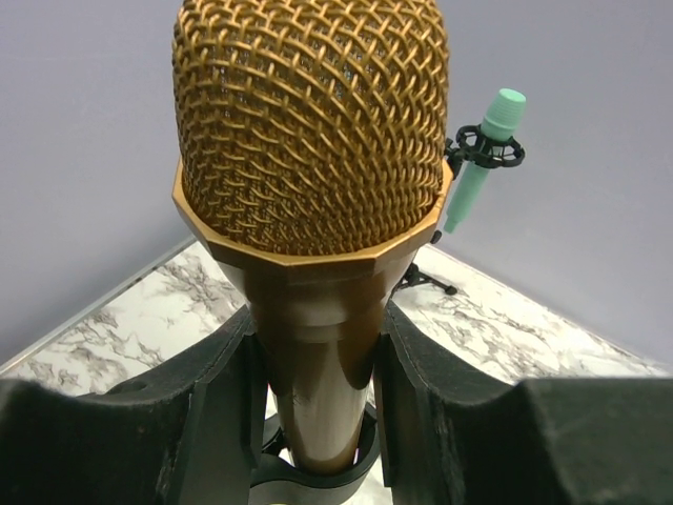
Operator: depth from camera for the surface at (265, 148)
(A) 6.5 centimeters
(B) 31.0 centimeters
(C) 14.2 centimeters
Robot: A
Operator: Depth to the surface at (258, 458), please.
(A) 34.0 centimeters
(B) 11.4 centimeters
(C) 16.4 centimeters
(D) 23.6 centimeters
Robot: B
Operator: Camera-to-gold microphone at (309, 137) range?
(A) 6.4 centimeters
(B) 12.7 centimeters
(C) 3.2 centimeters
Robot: A
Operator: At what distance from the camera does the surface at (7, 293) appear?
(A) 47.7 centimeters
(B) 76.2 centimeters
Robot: A
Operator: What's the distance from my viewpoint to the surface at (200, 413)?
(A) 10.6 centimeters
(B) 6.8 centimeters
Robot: B
